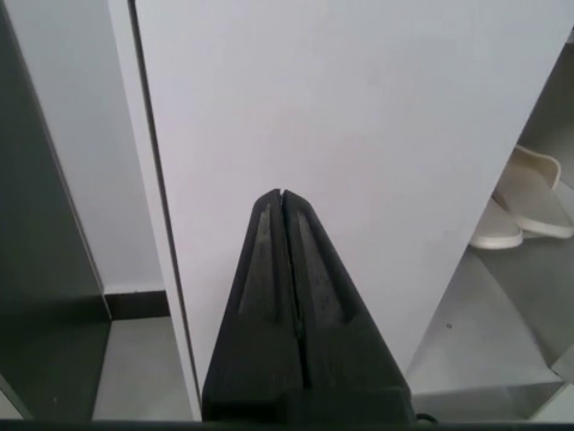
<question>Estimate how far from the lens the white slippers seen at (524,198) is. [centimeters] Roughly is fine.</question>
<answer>41 centimeters.</answer>
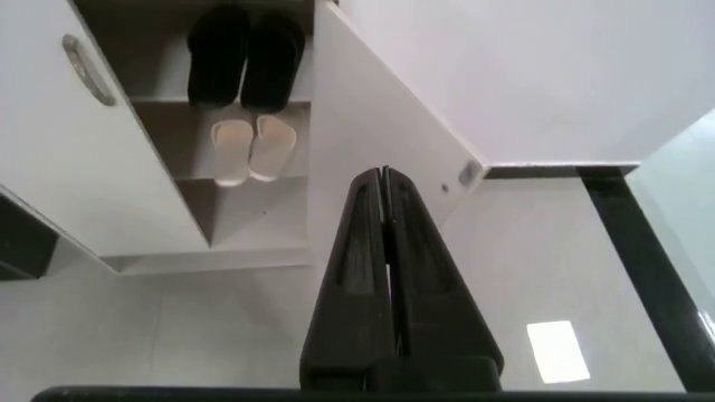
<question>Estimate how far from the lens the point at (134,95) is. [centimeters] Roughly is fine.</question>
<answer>60 centimeters.</answer>
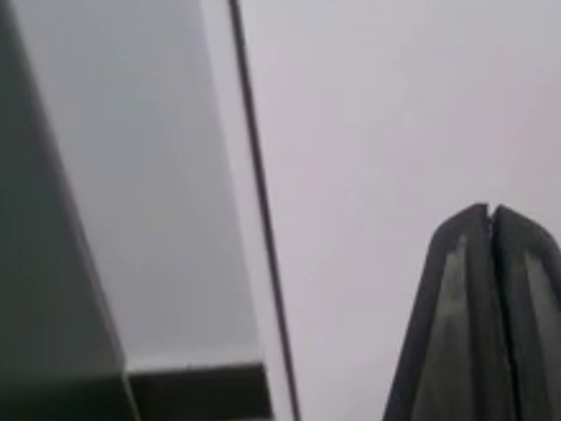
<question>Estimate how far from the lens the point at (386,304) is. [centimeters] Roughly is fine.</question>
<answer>33 centimeters.</answer>
